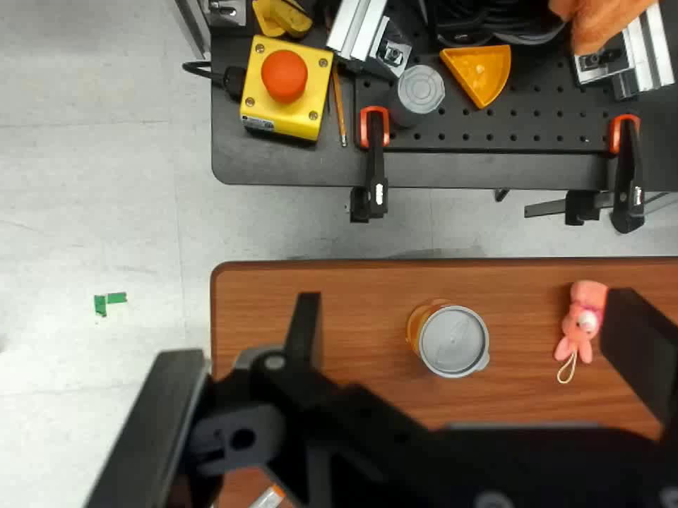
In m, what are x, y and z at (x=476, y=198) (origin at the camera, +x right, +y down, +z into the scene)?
(0.337, -0.136, 1.249)

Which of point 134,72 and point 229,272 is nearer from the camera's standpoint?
point 229,272

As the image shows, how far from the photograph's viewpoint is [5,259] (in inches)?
46.42

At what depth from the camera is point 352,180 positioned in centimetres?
52.6

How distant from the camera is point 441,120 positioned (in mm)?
517

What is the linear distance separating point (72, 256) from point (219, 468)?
1.21m

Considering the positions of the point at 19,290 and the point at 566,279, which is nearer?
the point at 566,279

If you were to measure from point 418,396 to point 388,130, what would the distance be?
27.1 centimetres

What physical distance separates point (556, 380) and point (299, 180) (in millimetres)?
341

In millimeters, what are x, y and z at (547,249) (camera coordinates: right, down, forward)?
(523, -11, 1267)

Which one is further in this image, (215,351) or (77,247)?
(77,247)

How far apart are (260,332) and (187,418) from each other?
41.7cm

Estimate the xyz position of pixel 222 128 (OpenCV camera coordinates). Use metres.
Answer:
(-0.113, -0.123, 0.515)

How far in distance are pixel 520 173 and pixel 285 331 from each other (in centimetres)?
29.1

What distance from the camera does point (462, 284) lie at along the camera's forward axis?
521mm

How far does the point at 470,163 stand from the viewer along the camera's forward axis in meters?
0.53

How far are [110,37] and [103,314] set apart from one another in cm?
61.2

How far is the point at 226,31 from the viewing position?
49.9 centimetres

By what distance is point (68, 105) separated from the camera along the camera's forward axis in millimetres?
1171

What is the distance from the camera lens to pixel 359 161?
524mm

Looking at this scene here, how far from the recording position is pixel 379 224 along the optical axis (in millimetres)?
1235
